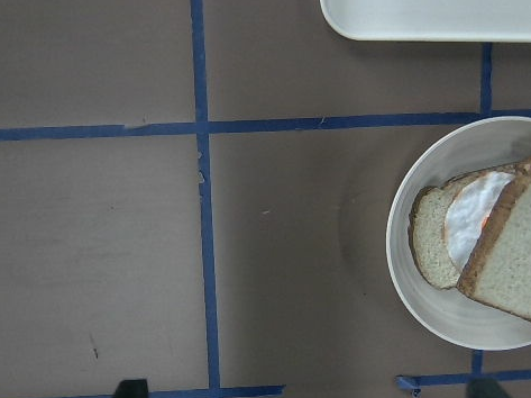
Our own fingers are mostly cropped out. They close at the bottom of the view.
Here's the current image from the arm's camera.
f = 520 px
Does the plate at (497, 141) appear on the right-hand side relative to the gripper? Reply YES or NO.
YES
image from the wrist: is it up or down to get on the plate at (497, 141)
Go up.
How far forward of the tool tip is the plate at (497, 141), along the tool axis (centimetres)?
Still 29.1cm.
